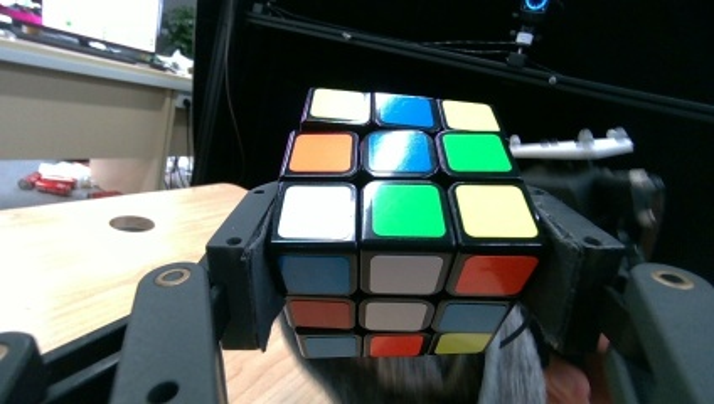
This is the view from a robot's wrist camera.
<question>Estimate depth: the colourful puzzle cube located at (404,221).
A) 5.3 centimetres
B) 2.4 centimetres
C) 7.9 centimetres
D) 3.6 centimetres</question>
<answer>C</answer>
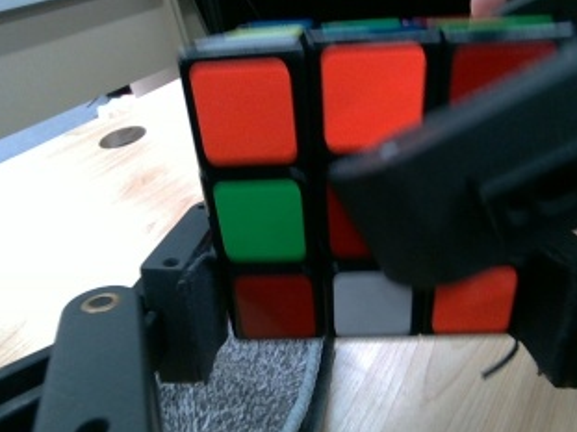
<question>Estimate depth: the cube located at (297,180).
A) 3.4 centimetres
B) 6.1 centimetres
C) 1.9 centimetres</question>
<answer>B</answer>
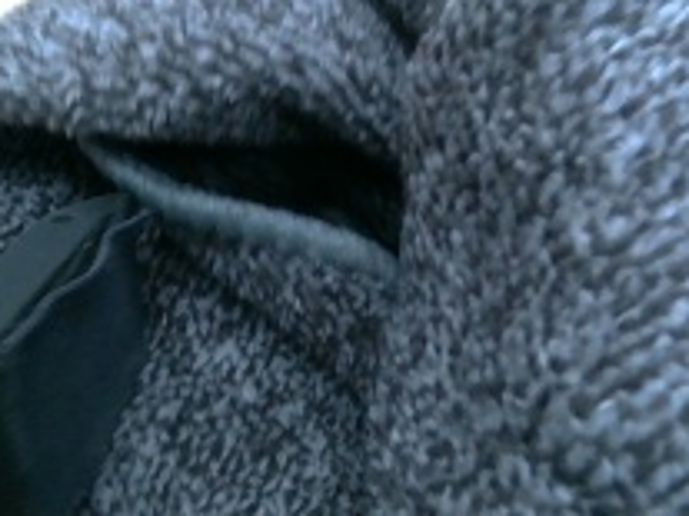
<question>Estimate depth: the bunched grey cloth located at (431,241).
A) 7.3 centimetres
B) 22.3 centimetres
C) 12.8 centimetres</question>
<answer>A</answer>
